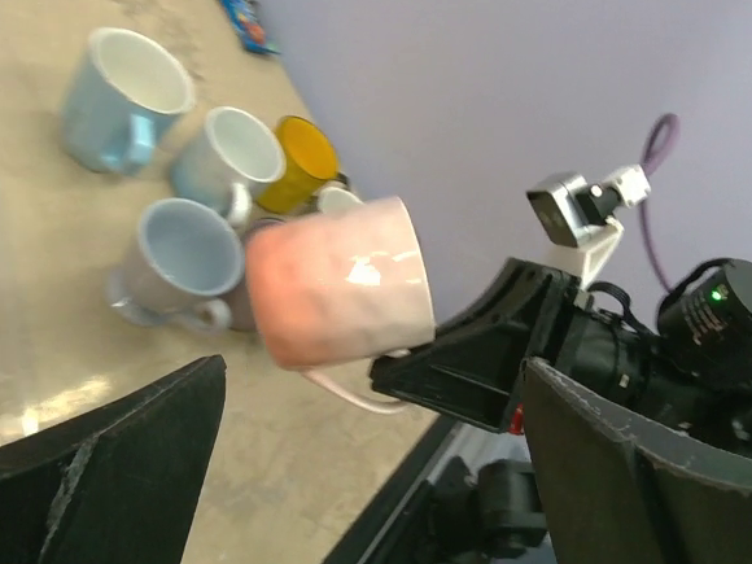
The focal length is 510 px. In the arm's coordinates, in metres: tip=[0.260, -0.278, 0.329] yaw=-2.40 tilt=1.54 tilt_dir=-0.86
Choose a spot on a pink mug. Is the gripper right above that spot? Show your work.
Pink mug: pixel (336, 282)
Going straight down, the gripper lands at: (39, 550)
Error right in the picture ≈ 0.030 m
Error up in the picture ≈ 0.088 m
Picture right, in the arm's axes = (cos(yaw), sin(yaw)) = (cos(-2.40), sin(-2.40)) = (-0.737, -0.675)
Picture up, in the arm's axes = (-sin(yaw), cos(yaw)) = (0.675, -0.737)
Move = error right × picture right + error up × picture up = 0.030 × (-0.737, -0.675) + 0.088 × (0.675, -0.737) = (0.037, -0.085) m
Target = tip + move = (0.260, -0.278) + (0.037, -0.085) = (0.297, -0.363) m
Distance to move = √(0.037² + (-0.085)²) = 0.093 m
Lined up (within 0.02 m)? 0.093 ≥ 0.02, so no
